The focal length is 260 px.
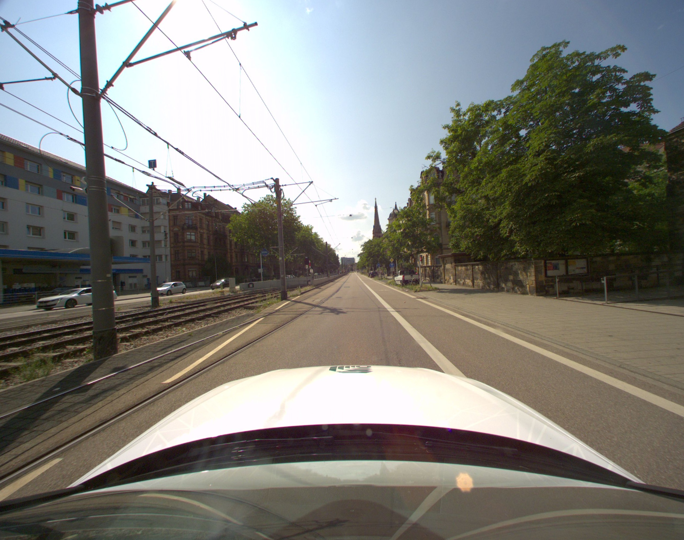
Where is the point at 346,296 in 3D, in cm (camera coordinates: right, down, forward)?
(1, 170, 1553)

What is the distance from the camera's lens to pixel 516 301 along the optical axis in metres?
10.5

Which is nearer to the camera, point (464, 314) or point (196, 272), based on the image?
point (464, 314)

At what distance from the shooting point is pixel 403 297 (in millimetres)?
14422

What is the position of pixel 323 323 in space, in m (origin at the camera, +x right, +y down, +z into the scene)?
(-0.69, 1.61, 7.64)

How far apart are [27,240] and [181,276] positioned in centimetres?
2068

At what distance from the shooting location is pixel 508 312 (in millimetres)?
8270

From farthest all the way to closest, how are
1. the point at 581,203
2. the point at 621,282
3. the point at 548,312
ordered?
1. the point at 621,282
2. the point at 581,203
3. the point at 548,312

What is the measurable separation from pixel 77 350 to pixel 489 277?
58.7ft

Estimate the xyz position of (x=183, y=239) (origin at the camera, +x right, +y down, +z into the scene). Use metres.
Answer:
(-32.15, -5.67, 50.50)

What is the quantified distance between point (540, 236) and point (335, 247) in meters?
36.5

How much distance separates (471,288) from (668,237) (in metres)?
8.91

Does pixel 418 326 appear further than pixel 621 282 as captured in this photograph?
No

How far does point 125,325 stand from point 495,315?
43.8ft

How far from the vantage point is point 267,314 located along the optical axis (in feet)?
32.9

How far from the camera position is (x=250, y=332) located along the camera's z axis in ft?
22.0

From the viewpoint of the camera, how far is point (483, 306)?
383 inches

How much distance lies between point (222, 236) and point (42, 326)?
179ft

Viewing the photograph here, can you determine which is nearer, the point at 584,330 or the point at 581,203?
the point at 584,330

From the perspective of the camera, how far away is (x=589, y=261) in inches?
457

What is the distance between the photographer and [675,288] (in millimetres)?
9770

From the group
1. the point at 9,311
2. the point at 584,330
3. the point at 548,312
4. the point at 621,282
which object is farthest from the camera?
the point at 9,311

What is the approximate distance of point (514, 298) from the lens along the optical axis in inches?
446
